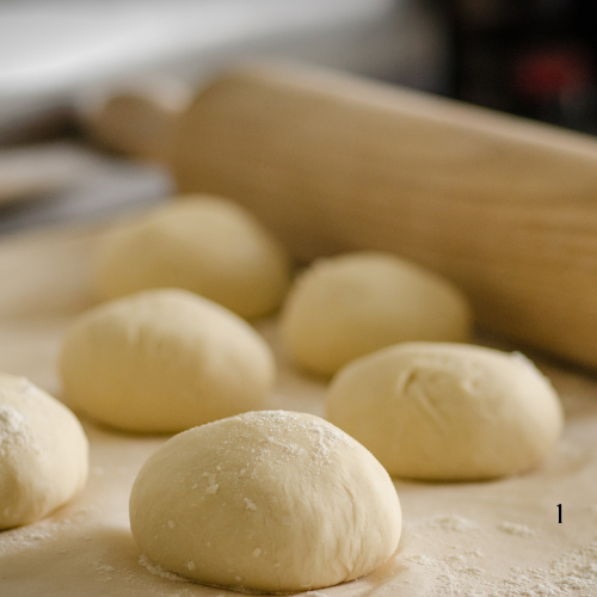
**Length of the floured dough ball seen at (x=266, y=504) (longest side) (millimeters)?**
73

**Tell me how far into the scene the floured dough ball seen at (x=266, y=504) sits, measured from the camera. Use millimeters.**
358

